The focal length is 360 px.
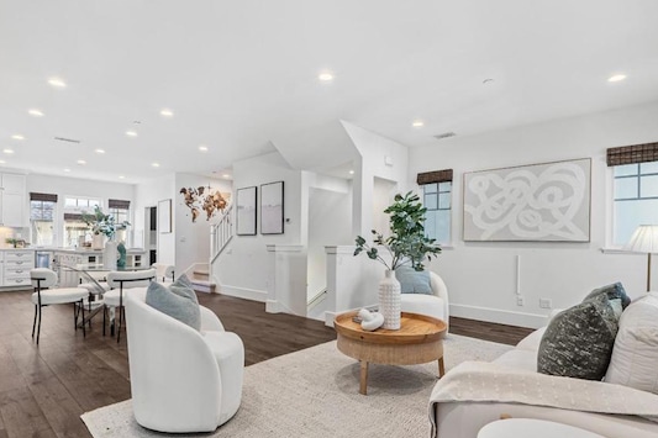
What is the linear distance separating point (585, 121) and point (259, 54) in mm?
4112

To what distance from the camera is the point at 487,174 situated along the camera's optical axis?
211 inches

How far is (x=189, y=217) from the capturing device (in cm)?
895

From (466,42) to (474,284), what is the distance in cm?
355

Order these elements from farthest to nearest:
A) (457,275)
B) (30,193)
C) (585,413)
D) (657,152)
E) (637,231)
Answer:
(30,193), (457,275), (657,152), (637,231), (585,413)

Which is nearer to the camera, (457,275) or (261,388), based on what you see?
(261,388)

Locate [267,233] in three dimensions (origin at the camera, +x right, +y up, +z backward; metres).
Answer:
(-1.18, -0.29, -6.72)

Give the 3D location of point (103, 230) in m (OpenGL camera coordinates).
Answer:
(-3.09, -0.16, -4.76)

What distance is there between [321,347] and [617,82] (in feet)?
13.3

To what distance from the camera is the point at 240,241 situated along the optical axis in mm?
7323

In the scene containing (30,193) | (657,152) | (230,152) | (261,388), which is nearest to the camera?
(261,388)

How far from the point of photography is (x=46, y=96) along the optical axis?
4.07m

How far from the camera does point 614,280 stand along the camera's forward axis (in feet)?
14.4

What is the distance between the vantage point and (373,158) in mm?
5399

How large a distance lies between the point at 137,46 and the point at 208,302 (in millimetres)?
4593

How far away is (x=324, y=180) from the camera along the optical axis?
681 cm

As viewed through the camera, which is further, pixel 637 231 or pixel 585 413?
pixel 637 231

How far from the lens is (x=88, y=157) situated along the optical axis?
7.13 m

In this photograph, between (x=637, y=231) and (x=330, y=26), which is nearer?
(x=330, y=26)

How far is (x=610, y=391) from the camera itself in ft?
4.26

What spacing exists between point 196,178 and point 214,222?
3.98ft

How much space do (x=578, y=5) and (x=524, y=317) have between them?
3.80 m

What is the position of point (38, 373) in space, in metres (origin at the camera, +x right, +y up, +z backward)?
(-2.44, -1.30, -2.85)
